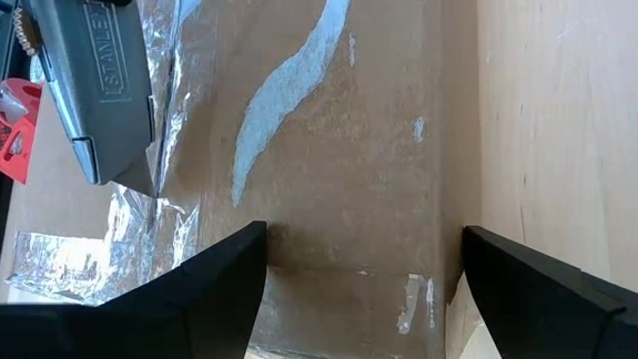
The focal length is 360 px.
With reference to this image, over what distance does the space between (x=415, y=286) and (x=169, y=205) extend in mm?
93

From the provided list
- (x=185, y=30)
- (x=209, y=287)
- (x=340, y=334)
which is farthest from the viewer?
(x=185, y=30)

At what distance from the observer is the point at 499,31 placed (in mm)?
173

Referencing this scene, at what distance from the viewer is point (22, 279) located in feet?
0.565

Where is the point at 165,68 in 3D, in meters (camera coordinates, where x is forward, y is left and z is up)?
(0.146, 0.062, 0.045)

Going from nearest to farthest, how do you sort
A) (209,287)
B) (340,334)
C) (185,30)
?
(209,287)
(340,334)
(185,30)

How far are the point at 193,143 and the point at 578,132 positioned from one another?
159 mm

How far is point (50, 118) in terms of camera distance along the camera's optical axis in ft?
0.605

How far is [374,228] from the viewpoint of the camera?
0.093 m

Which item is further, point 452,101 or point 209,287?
point 452,101

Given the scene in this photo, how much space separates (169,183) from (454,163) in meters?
0.101

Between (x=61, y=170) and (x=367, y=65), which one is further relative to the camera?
(x=61, y=170)

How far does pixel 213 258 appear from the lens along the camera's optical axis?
80 millimetres

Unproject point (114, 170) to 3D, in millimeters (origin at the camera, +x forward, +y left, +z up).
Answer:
(122, 69, 3)

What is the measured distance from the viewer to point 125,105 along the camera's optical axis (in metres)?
0.121

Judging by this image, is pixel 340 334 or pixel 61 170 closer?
pixel 340 334

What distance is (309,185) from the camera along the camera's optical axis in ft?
0.344

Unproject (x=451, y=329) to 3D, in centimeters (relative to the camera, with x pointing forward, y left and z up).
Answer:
(8.9, -3.3, -3.8)

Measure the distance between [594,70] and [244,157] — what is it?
153mm

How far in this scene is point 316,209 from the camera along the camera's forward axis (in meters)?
0.102

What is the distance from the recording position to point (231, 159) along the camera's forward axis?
4.80 inches

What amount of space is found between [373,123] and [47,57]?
0.098m

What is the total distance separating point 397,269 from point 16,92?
415 millimetres
